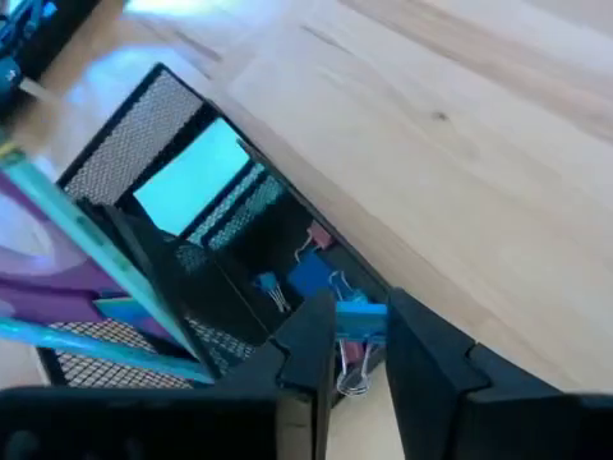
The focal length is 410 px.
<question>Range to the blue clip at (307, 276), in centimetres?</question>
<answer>Its depth is about 22.0 centimetres.</answer>
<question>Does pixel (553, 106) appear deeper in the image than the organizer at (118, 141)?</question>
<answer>no</answer>
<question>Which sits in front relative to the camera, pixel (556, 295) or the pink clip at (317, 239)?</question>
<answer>pixel (556, 295)</answer>
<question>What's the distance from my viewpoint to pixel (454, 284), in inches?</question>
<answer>7.7 inches from the camera.</answer>
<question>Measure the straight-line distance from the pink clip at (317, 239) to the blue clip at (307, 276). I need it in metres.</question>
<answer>Straight line: 0.021 metres.</answer>
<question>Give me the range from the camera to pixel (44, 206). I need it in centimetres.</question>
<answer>It's about 11.8 centimetres away.</answer>
